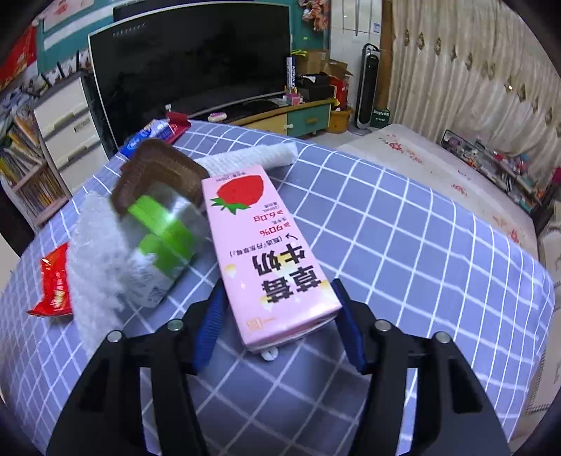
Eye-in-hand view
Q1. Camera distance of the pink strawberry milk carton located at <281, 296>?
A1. 0.096 m

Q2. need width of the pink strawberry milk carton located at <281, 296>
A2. 0.047 m

